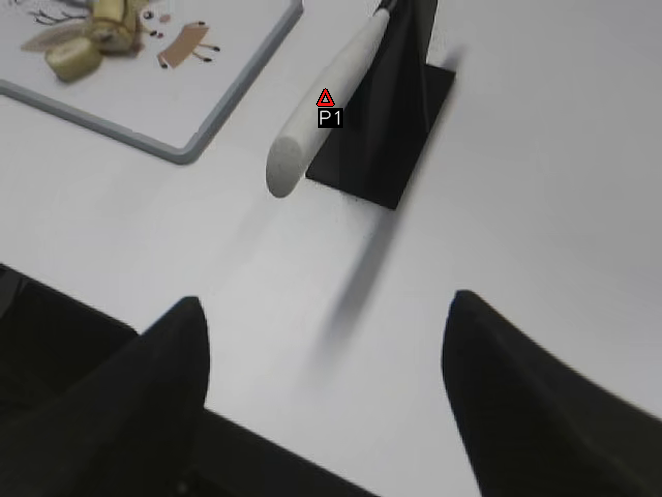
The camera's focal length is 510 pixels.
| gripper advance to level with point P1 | 16.3 cm. |
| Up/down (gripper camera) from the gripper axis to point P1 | Up. |
